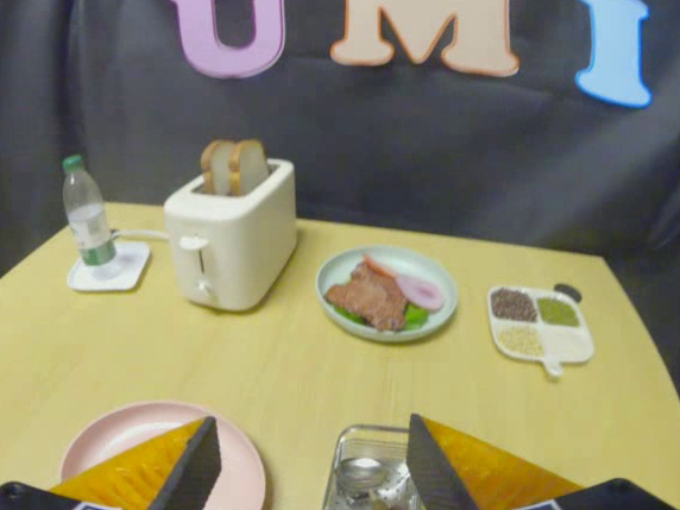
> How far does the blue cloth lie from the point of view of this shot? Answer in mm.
I can't tell, because I don't see any blue cloth.
> Tell me by how much the white toaster at (231, 240) is farther from the camera than point (310, 499). Answer in mm.
~161 mm.
> How far off is point (411, 54) from whoever took this picture? Answer in mm.
~611 mm.
> Check whether the camera can see a pink plate.
Yes.
> Check whether the camera can see a yellow table.
Yes.
